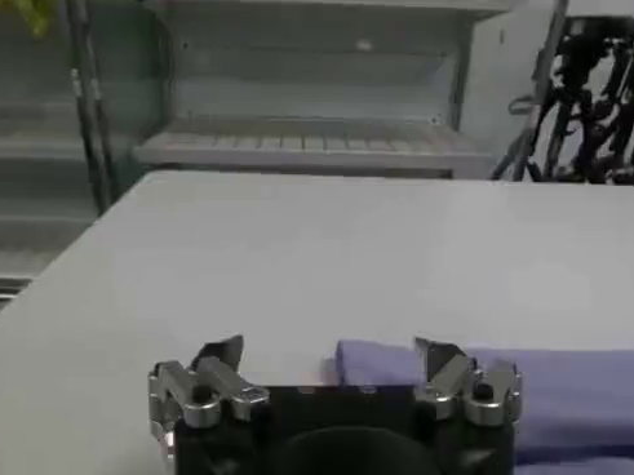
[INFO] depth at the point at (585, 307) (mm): 390
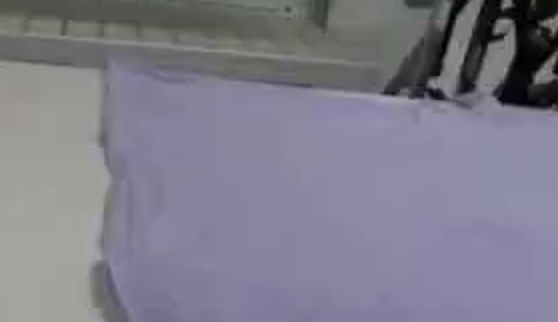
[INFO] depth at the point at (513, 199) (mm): 465
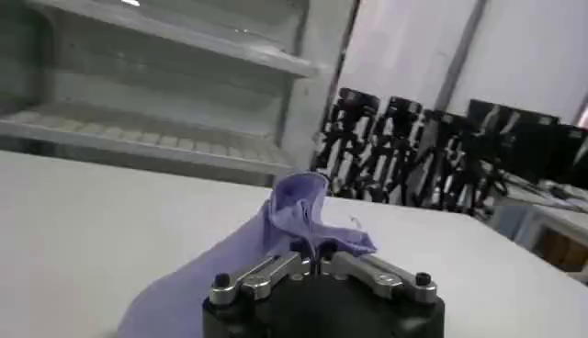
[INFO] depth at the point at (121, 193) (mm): 509
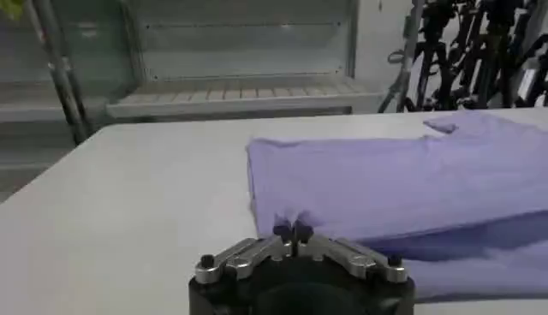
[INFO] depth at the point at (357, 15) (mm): 1178
